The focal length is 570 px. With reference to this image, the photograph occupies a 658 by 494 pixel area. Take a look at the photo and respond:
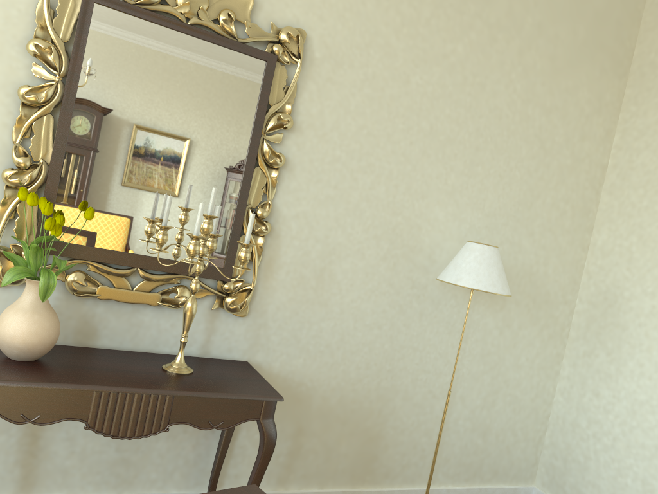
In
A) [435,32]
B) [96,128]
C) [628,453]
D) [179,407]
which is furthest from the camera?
[628,453]

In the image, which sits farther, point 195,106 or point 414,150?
point 414,150

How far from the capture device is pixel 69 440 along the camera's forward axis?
2.44 metres

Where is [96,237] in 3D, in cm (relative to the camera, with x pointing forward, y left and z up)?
(234, 95, 4)

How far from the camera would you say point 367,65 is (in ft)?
9.29

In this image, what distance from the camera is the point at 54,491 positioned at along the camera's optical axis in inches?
96.2

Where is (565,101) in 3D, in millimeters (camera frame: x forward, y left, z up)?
(3427, -1420, 875)

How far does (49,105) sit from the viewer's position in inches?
87.1

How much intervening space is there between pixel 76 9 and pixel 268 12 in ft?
2.65

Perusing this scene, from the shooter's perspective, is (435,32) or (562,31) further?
(562,31)

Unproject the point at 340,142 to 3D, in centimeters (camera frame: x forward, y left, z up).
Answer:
(282, -6, 52)

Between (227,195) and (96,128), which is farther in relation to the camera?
(227,195)

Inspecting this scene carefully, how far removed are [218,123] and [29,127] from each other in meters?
0.74

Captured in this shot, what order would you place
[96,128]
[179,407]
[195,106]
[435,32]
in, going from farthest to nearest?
[435,32] > [195,106] > [96,128] > [179,407]

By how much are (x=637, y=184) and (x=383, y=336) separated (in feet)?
6.01

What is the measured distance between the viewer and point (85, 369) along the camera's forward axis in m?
2.09

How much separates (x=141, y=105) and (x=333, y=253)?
1.14 m

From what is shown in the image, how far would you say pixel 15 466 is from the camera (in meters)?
2.36

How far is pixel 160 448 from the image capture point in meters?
2.62

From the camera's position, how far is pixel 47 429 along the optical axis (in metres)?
2.40

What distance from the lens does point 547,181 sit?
345cm

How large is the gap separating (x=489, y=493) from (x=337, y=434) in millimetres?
1207

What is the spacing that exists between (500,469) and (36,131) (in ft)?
10.5
